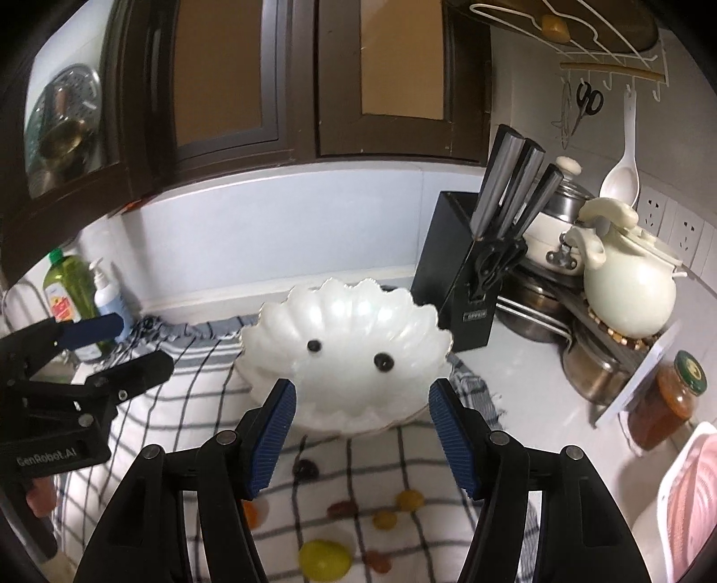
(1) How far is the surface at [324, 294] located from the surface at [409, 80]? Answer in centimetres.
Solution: 44.2
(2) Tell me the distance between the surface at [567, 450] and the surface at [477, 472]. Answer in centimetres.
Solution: 3.2
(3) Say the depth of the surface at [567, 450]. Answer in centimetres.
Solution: 6.1
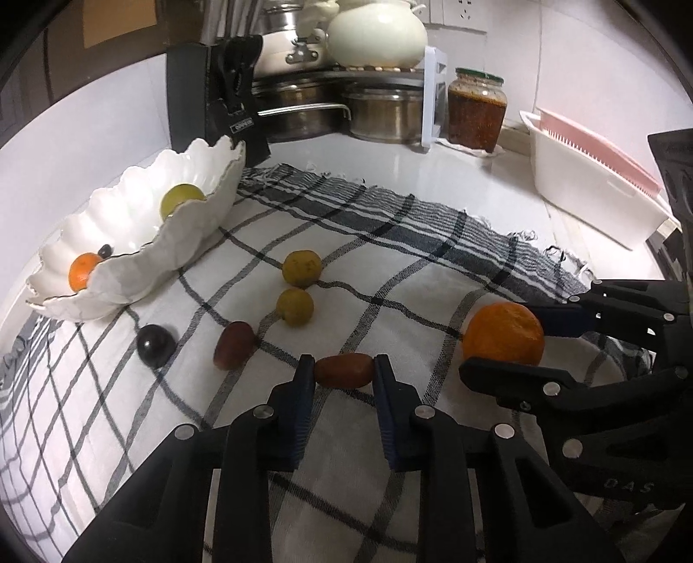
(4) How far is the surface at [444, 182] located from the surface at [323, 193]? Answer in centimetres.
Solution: 14.4
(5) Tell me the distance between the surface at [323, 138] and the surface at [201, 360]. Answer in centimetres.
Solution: 41.9
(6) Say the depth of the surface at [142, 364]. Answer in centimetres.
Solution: 14.3
